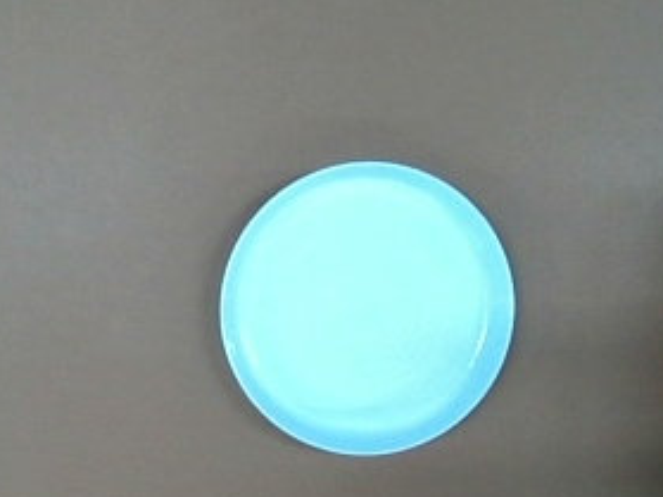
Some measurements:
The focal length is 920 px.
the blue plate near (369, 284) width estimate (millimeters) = 186
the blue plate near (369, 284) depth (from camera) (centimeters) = 59.5
